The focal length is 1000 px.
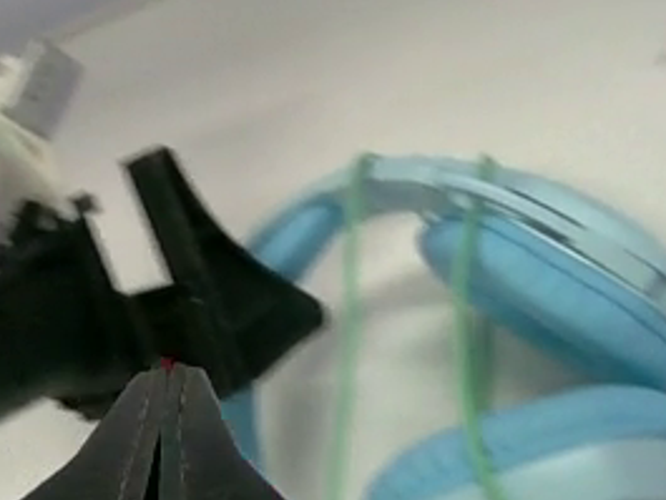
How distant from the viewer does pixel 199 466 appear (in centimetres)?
10.2

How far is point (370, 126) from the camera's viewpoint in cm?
55.8

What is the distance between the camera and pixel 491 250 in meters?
0.366

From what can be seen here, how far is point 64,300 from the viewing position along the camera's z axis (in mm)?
366

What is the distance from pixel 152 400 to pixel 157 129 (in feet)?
1.843

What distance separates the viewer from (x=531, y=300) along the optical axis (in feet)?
1.175

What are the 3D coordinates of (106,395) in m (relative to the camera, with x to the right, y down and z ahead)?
(-0.094, 0.060, 0.403)

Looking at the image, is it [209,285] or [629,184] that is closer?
[209,285]

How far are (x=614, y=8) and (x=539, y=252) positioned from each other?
0.202m

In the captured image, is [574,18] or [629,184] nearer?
[629,184]

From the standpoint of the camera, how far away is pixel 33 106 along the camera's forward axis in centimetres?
38.3

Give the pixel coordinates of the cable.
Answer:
(473, 335)

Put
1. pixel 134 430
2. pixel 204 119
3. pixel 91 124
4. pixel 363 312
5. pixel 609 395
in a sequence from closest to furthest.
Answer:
pixel 134 430, pixel 609 395, pixel 363 312, pixel 204 119, pixel 91 124

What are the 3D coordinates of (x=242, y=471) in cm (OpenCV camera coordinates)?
(-0.9, 2.3, 10.2)

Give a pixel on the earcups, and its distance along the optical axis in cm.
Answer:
[574,430], 31.8 cm

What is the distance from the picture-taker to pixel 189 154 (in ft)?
2.098

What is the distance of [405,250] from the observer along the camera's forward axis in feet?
1.644

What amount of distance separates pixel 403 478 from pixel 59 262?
14.8 centimetres

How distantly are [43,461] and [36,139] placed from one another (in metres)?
0.262
